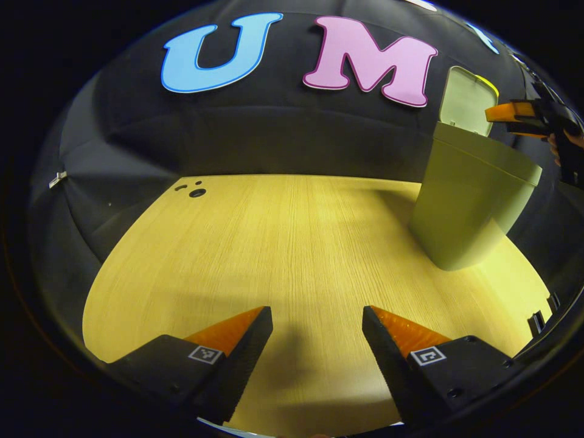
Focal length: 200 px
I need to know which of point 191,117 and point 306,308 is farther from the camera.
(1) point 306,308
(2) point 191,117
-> (2) point 191,117
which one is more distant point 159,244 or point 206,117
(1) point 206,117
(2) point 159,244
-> (1) point 206,117
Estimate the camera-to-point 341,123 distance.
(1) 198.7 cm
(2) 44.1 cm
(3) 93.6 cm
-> (2) 44.1 cm
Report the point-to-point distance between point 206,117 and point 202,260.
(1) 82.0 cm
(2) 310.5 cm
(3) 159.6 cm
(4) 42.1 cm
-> (4) 42.1 cm
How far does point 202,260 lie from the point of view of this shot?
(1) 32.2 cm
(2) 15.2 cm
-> (1) 32.2 cm
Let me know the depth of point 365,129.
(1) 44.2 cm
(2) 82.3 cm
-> (1) 44.2 cm
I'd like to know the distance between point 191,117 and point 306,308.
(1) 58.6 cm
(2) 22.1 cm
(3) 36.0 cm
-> (1) 58.6 cm
